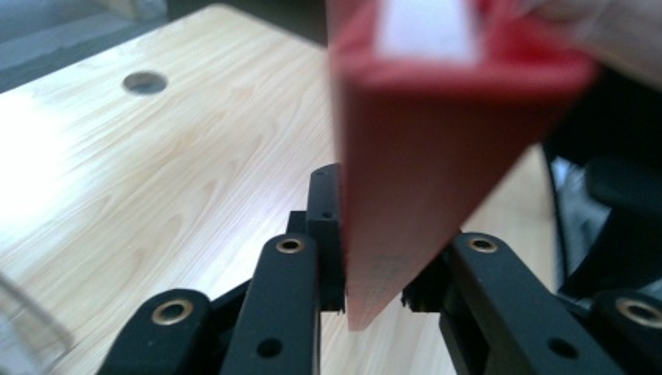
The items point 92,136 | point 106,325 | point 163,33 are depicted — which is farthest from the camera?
point 163,33

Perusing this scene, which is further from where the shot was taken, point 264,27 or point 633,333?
point 264,27

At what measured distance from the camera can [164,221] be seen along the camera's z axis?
0.984 feet

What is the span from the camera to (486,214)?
390 millimetres

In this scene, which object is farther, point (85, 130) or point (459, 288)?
point (85, 130)

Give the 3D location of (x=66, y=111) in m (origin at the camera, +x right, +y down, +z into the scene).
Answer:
(-0.282, -0.081, 0.358)

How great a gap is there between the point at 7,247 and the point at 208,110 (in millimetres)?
227

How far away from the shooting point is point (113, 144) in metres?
0.343

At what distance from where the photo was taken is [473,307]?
0.199 feet

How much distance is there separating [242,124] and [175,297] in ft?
1.195

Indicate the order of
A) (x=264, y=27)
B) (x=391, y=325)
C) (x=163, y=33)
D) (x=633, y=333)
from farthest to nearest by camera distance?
(x=264, y=27), (x=163, y=33), (x=391, y=325), (x=633, y=333)

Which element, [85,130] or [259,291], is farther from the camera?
[85,130]

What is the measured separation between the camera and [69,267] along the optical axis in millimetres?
257

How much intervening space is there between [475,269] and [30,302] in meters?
0.302

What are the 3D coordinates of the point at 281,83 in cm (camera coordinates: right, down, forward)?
(-6.9, -14.5, 47.3)

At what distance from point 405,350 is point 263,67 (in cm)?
40.5

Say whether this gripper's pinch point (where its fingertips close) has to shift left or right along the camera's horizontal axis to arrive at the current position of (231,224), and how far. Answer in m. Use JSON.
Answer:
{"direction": "left", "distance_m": 0.101}

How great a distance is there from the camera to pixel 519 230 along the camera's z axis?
0.385m

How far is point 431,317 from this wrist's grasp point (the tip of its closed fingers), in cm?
22.7

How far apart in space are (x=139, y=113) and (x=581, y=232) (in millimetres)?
533

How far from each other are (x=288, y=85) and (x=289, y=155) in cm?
14.0

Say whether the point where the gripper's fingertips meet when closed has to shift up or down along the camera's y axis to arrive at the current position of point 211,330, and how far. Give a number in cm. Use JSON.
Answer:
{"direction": "down", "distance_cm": 2.3}

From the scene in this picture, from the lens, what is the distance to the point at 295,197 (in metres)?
0.348

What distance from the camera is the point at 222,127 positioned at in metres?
0.392

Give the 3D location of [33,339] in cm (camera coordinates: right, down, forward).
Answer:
(-19.7, 10.1, 22.4)

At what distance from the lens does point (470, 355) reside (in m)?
0.066

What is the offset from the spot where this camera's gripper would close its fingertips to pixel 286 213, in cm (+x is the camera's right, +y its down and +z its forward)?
(-5.4, 2.3, 22.2)
